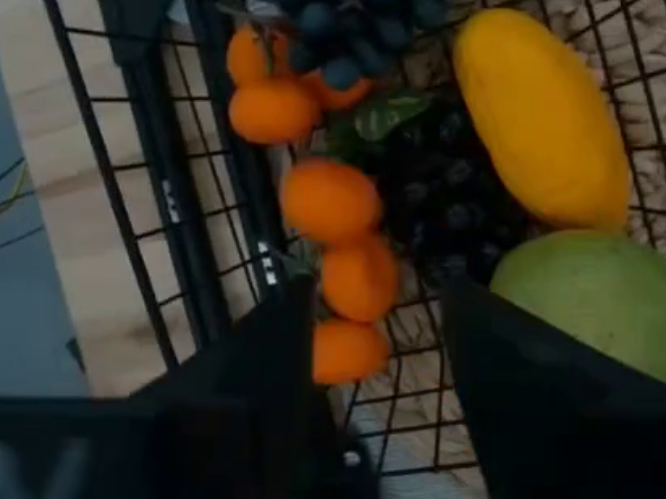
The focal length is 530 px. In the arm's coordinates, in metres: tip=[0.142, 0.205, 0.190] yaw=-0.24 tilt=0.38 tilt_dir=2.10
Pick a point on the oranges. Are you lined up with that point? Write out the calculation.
Oranges: pixel (335, 201)
Spot straight below the gripper: (443, 230)
Gap right in the image ≈ -0.046 m
Gap up in the image ≈ 0.015 m
Image right, in the arm's axes = (cos(yaw), sin(yaw)) = (cos(-0.24), sin(-0.24)) = (0.971, -0.238)
Image up, in the arm's axes = (-sin(yaw), cos(yaw)) = (0.238, 0.971)
Move = gap right × image right + gap up × image up = -0.046 × (0.971, -0.238) + 0.015 × (0.238, 0.971) = (-0.041, 0.026) m
Target = tip + move = (0.142, 0.205) + (-0.041, 0.026) = (0.101, 0.231) m
Distance to move = √((-0.041)² + 0.026²) = 0.049 m
Lined up (within 0.02 m)? 0.049 ≥ 0.02, so no
